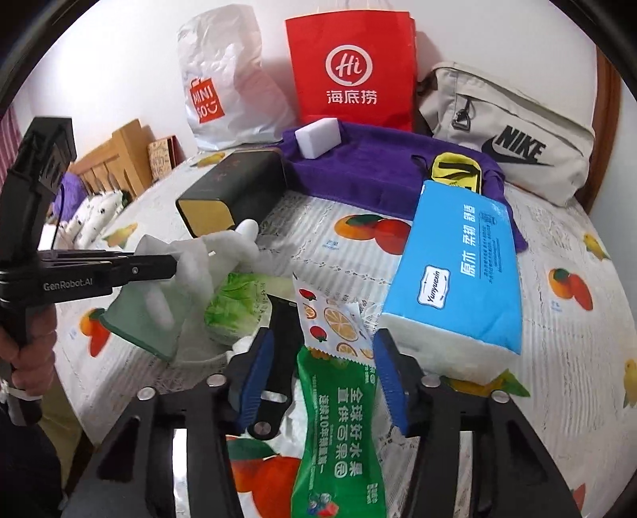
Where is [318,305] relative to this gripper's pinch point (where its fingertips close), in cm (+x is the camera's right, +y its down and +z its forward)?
(-0.4, -1.5, 1.9)

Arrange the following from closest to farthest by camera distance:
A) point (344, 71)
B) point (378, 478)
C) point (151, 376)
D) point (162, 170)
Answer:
point (378, 478)
point (151, 376)
point (344, 71)
point (162, 170)

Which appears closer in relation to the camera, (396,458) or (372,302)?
(396,458)

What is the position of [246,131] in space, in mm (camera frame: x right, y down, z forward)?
(-158, -283, 422)

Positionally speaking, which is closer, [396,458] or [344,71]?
[396,458]

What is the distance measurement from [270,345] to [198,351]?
108 millimetres

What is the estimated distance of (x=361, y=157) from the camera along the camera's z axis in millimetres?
366

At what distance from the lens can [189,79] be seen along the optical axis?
1.073ft

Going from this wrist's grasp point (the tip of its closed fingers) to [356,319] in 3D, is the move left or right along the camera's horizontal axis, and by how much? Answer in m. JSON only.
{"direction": "right", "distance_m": 0.023}

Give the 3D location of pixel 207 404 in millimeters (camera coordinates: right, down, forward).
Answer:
(-36, 41, 61)

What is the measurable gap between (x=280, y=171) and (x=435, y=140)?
0.274 metres

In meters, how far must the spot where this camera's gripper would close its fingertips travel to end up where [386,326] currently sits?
0.035

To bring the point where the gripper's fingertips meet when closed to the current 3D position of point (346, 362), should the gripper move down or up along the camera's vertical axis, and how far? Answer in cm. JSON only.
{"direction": "down", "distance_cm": 2.0}

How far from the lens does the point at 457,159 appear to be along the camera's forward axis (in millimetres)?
285

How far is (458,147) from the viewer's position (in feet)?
1.083

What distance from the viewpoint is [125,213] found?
35.4cm

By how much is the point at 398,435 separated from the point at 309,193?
0.904 feet

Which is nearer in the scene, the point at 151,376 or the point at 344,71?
the point at 151,376

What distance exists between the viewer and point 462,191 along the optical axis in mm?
187

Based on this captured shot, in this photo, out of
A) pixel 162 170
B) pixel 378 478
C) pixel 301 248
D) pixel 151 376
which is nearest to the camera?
pixel 378 478

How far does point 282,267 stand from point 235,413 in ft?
0.556

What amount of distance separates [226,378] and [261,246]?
18.9 centimetres

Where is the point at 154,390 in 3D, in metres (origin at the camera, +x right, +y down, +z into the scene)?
(-0.059, 0.041, 0.063)

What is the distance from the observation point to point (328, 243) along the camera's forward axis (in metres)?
0.243

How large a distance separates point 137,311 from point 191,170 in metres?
0.387

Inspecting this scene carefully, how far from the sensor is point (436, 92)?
0.326 m

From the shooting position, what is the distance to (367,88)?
35.0cm
